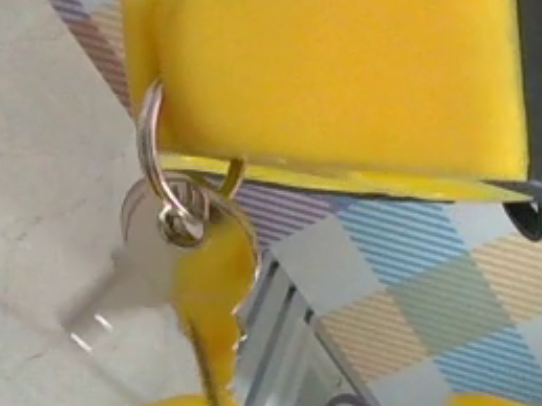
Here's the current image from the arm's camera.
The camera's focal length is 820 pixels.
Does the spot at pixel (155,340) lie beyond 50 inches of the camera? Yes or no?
no

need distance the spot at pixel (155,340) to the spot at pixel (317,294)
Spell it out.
nine inches

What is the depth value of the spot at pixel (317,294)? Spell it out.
thirty-one inches

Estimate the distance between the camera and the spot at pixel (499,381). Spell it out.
thirty-one inches

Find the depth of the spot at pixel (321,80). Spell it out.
three inches

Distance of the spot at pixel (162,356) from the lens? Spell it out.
twenty-three inches

